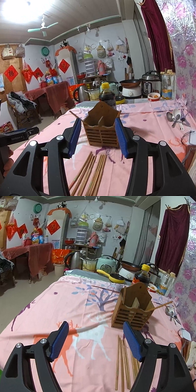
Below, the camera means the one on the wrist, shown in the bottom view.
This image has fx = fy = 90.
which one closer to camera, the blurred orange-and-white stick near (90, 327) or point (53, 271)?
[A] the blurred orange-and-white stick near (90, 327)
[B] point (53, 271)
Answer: [A] the blurred orange-and-white stick near (90, 327)
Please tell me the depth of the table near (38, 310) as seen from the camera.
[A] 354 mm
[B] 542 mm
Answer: [A] 354 mm
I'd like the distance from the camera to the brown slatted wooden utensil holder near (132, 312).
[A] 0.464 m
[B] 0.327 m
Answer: [B] 0.327 m
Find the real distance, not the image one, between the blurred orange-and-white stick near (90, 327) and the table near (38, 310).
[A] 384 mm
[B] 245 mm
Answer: [B] 245 mm
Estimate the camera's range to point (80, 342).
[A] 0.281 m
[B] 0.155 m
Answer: [A] 0.281 m
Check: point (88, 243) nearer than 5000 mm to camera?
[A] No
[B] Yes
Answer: [B] Yes
